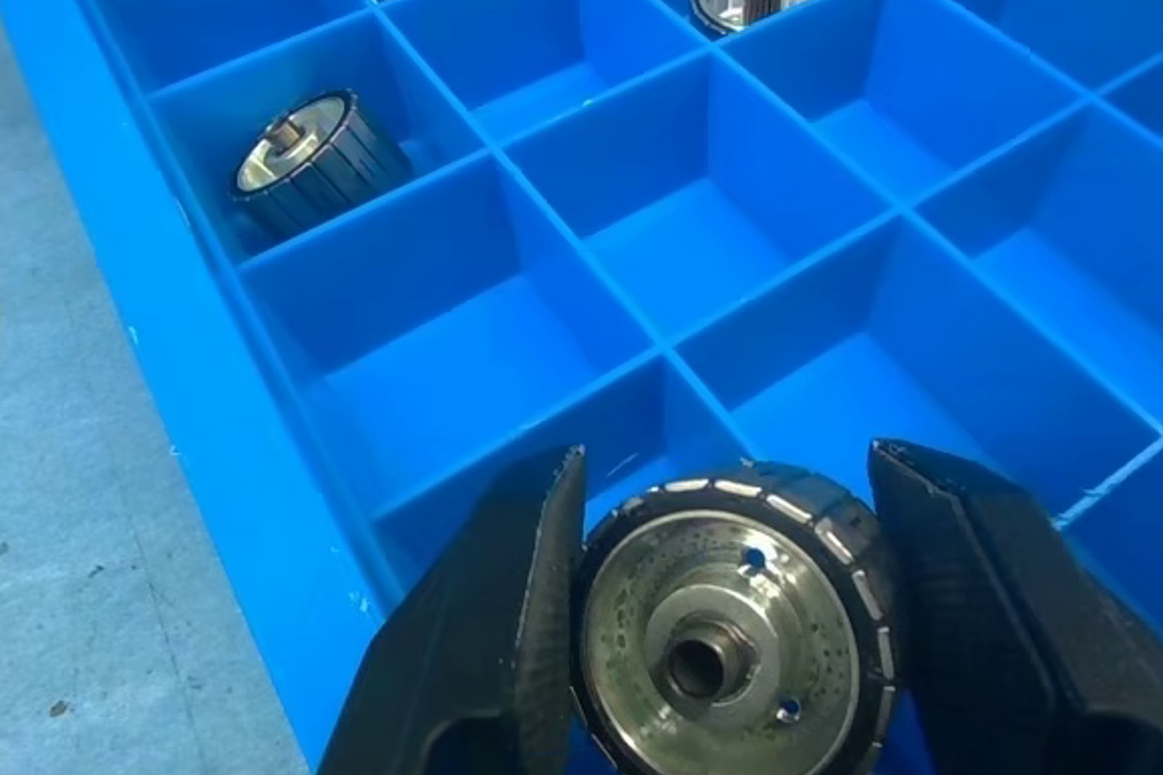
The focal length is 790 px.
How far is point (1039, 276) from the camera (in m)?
0.164
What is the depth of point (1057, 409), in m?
0.125
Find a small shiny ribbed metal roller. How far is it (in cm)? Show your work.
Position in the image: (324, 160)
Edge pixels: (237, 201), (380, 128)
Size in the image = √((380 − 237)² + (201 − 128)²) = 161 px
Physical size ≈ 3.3 cm
Distance = focal length × physical size / size in the image = 790 × 3.3 / 161 = 16.2 cm
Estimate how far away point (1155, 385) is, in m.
0.151
